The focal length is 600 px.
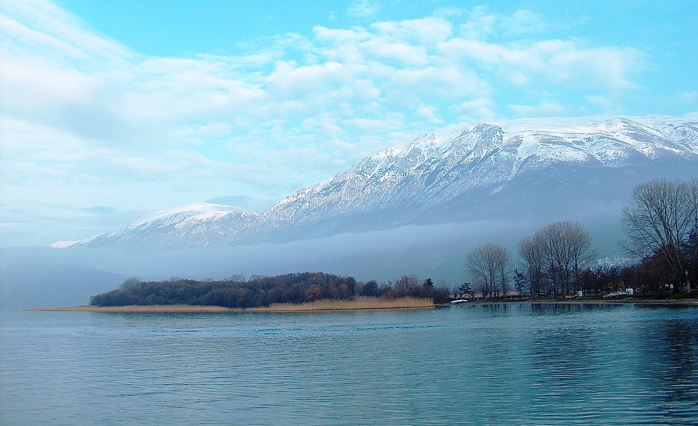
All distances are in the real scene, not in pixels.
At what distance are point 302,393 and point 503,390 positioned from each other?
7714 millimetres

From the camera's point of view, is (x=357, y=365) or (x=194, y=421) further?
(x=357, y=365)

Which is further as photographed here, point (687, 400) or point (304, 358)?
point (304, 358)

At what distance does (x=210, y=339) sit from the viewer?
52875 millimetres

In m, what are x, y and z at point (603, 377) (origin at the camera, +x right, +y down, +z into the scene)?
(10.05, 6.49, 23.69)

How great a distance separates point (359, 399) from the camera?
21.8m

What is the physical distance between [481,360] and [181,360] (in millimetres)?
18392

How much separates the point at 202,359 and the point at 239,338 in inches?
636

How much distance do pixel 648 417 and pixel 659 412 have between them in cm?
81

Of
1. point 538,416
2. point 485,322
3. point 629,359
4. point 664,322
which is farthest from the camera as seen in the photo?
point 485,322

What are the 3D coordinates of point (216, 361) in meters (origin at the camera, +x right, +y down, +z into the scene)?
(-7.87, 8.86, 35.69)

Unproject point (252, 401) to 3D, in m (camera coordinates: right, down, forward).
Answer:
(-3.58, 7.01, 22.33)

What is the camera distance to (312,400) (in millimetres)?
21953

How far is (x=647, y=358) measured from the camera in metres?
28.0

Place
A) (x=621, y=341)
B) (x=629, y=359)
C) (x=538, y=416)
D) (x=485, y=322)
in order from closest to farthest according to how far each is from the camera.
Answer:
(x=538, y=416) → (x=629, y=359) → (x=621, y=341) → (x=485, y=322)

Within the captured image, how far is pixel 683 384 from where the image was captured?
2120 centimetres

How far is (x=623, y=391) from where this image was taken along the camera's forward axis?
20500mm

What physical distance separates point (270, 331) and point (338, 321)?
1613 centimetres

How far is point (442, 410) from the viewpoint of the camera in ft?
63.1

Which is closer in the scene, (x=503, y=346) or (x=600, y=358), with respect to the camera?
(x=600, y=358)

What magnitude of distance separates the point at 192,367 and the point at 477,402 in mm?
18772

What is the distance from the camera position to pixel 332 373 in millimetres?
28859

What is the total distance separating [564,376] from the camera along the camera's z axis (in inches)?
971
